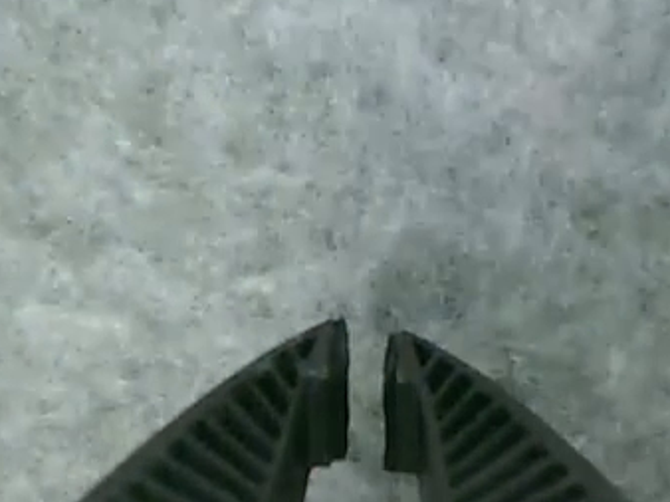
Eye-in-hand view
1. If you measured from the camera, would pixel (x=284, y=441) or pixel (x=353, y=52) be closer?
Pixel (x=284, y=441).
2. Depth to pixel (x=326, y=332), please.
About 12.5 centimeters.
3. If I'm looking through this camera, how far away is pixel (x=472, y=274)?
About 14.1 centimeters.
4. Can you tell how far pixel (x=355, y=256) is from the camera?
About 14.3 centimeters.
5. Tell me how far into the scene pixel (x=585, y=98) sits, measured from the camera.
About 14.1 centimeters.
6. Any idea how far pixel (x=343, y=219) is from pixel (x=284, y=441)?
About 4.5 centimeters.
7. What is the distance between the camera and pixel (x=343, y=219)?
About 14.3 centimeters.
